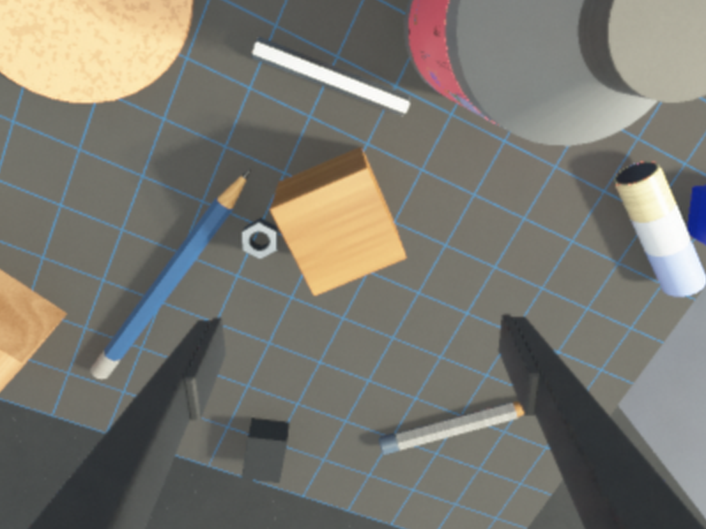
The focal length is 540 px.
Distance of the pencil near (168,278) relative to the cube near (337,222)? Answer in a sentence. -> I get 9.8 cm.
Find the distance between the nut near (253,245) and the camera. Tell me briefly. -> About 26.8 cm.
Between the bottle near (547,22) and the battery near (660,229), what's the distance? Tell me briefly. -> Just about 17.9 cm.
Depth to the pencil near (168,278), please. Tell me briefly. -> 26.8 cm from the camera.
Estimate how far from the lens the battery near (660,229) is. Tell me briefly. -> 25.6 cm or so.
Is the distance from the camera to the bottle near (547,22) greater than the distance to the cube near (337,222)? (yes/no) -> No
